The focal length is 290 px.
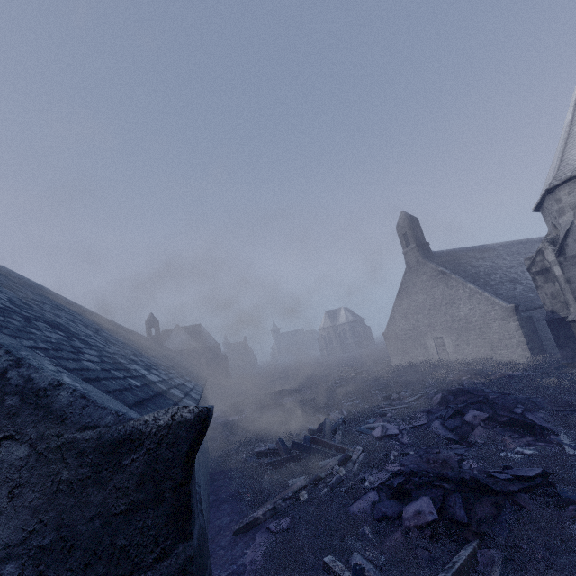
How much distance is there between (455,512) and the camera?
454cm

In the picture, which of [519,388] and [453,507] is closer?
[453,507]

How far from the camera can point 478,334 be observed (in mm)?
19391

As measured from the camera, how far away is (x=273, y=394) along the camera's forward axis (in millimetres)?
22891

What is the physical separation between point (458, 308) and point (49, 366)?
23.3m

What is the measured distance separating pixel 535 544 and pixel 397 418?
7342 millimetres

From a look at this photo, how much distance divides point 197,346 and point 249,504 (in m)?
43.9

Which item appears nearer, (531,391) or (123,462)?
(123,462)

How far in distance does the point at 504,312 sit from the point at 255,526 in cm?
1806

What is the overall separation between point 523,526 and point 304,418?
11888 mm

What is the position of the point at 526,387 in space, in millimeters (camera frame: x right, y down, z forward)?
(8718, 3642, 10547)

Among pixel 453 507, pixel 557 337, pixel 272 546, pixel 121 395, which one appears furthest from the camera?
pixel 557 337

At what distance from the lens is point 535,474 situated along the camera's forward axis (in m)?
5.07

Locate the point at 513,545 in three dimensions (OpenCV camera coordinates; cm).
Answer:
(315, 360, 402)

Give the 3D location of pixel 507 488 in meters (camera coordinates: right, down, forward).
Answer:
(3.66, 3.34, 4.80)

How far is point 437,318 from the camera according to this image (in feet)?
74.7

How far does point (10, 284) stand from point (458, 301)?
914 inches

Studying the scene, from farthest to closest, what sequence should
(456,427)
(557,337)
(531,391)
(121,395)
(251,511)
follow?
(557,337)
(531,391)
(456,427)
(251,511)
(121,395)

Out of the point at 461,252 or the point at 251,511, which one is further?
the point at 461,252

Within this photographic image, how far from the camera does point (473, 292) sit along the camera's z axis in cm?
1917

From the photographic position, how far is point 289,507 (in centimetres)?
602

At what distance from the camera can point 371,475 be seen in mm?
6859

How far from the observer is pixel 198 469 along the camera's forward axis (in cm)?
640
